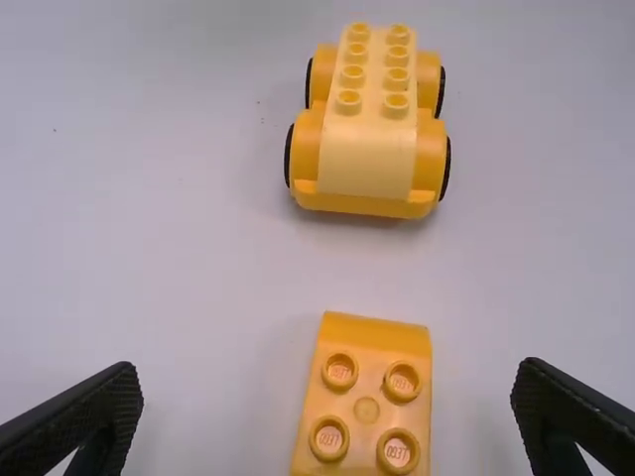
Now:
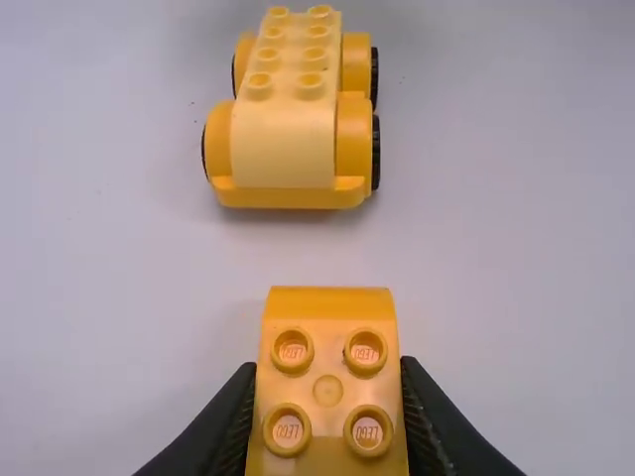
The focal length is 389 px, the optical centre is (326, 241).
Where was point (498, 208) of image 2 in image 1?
[551, 228]
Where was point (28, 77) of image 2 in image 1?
[106, 66]
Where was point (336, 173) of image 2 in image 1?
[413, 187]
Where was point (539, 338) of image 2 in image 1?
[586, 352]
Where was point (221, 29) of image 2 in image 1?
[285, 30]
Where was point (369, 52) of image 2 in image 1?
[439, 71]
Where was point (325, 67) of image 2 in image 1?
[406, 88]
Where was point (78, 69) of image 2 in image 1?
[152, 61]
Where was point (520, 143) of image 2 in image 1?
[573, 167]
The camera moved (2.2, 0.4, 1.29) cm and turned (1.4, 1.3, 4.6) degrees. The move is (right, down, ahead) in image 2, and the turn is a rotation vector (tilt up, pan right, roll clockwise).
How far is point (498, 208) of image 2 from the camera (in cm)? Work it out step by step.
Match in image 1: (551, 228)
Lens distortion: small
Corrected for the turn = (551, 228) rotated by (-1.4, -1.3, -4.6) degrees = (538, 220)
Shift in x = 538 - 498 = 40 px
Pixels from centre = 538 - 326 = 212 px
Depth = (focal length × move right - pixels from centre × move ahead) / shift = (389 × 2.2 - 212 × 1.29) / 40 = (855.8 - 273.48) / 40 = 582.32 / 40 = 14.6 cm
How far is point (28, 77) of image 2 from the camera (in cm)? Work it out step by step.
Match in image 1: (106, 66)
Lens distortion: small
Corrected for the turn = (106, 66) rotated by (-1.4, -1.3, -4.6) degrees = (83, 94)
Shift in x = 83 - 28 = 55 px
Pixels from centre = 83 - 326 = -243 px
Depth = (focal length × move right - pixels from centre × move ahead) / shift = (389 × 2.2 - (-243) × 1.29) / 55 = (855.8 - (-313.47)) / 55 = 1169.27 / 55 = 21.3 cm
